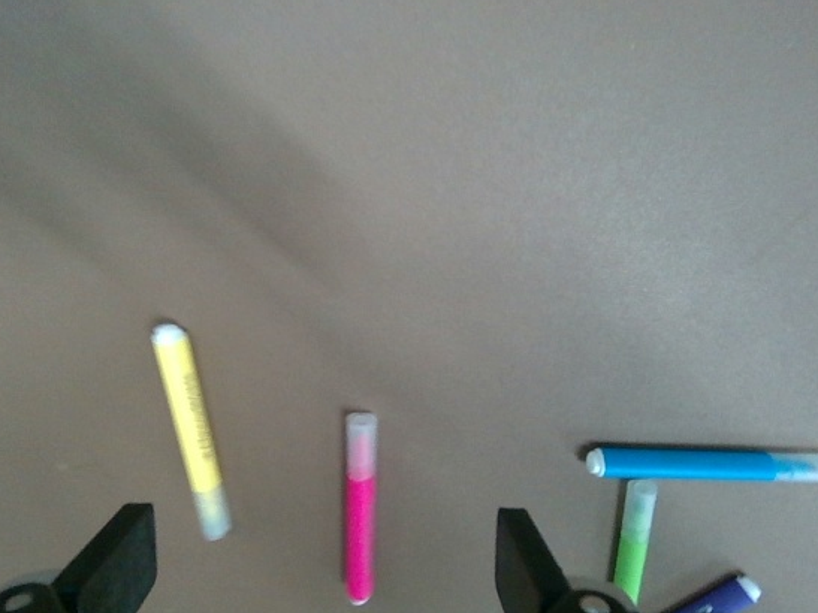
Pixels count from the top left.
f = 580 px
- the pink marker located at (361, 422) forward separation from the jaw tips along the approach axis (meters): 0.14
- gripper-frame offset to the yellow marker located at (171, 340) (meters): 0.08 left, 0.04 up and 0.12 forward
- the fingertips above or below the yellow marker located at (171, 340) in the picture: below
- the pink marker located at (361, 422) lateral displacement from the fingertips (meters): 0.01 right
